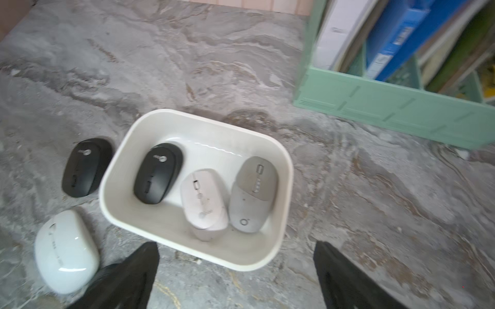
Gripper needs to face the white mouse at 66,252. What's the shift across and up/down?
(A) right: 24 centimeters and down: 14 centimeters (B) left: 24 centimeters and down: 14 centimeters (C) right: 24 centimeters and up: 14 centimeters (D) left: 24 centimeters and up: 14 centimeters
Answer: (B)
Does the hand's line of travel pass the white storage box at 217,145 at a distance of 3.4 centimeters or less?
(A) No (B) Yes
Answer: (A)
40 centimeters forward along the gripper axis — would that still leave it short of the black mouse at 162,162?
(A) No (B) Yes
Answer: (A)
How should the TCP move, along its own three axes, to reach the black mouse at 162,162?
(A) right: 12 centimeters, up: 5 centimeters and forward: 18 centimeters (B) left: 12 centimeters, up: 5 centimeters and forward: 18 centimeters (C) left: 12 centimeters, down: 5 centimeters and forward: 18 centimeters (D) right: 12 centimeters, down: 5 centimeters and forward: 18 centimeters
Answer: (C)
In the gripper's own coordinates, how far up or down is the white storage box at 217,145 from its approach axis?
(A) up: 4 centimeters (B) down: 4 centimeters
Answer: (B)
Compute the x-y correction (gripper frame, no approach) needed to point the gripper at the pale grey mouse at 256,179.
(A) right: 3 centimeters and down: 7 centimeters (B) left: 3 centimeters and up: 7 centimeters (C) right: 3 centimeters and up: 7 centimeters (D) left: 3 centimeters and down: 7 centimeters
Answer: (A)
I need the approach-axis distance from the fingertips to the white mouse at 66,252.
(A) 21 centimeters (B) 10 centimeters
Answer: (B)
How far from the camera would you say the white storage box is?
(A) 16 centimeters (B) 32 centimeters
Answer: (B)
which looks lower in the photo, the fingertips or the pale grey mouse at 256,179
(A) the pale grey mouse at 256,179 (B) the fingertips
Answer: (B)
